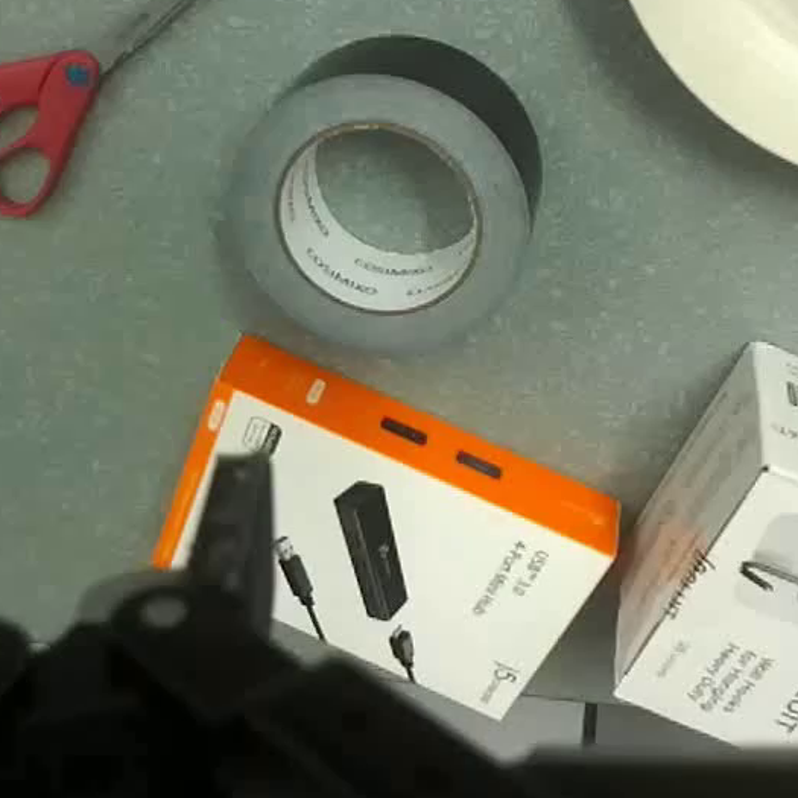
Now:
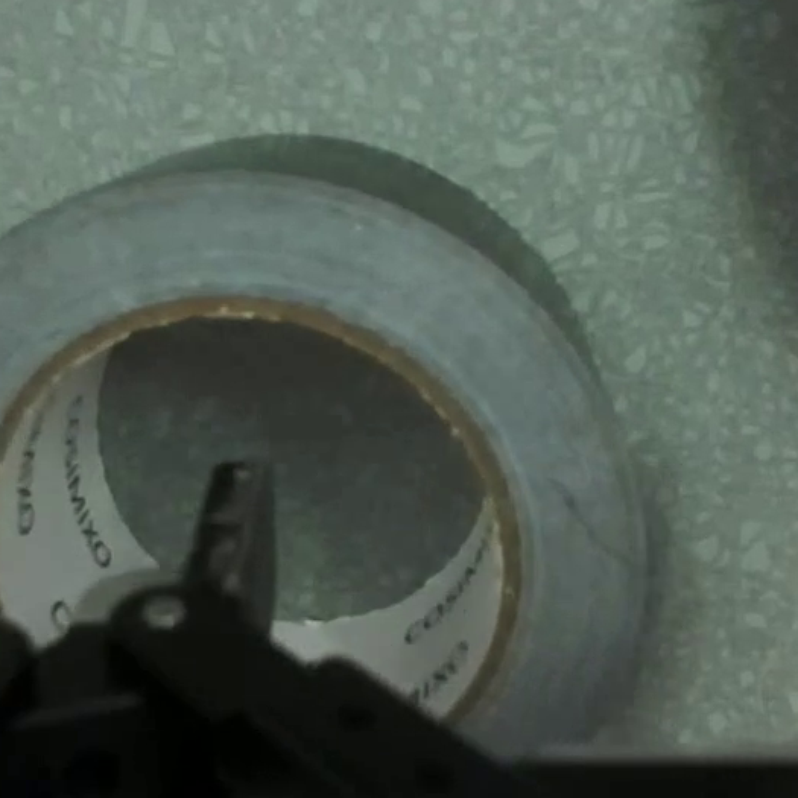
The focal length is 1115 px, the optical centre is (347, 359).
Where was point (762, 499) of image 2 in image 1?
[616, 177]
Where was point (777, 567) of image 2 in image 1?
[629, 208]
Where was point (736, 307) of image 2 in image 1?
[591, 91]
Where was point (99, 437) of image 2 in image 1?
[317, 178]
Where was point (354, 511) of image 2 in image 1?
[434, 201]
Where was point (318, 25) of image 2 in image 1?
out of view
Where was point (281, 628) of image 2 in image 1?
[408, 258]
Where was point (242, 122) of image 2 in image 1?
[361, 32]
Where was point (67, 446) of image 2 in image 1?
[304, 184]
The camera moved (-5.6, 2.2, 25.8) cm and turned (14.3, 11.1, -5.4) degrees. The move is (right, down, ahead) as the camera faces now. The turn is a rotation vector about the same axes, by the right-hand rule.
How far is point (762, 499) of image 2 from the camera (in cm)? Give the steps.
Same point in image 1: (616, 177)
Lens distortion: small
Without the rotation = (616, 177) rotated by (-14.3, -11.1, 5.4) degrees = (395, 474)
Disparity in x = 395 - 762 = -367 px
Pixels from centre = 395 - 347 = 48 px
Depth = (focal length × move right - pixels from centre × move ahead) / disparity = (1115 × (-5.6) - 48 × 25.8) / (-367) = (-6244 - 1238.4) / (-367) = -7482.4 / (-367) = 20.4 cm
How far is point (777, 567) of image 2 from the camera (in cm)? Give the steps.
Same point in image 1: (629, 208)
Lens distortion: small
Without the rotation = (629, 208) rotated by (-14.3, -11.1, 5.4) degrees = (406, 505)
Disparity in x = 406 - 777 = -371 px
Pixels from centre = 406 - 347 = 59 px
Depth = (focal length × move right - pixels from centre × move ahead) / disparity = (1115 × (-5.6) - 59 × 25.8) / (-371) = (-6244 - 1522.2) / (-371) = -7766.2 / (-371) = 20.9 cm
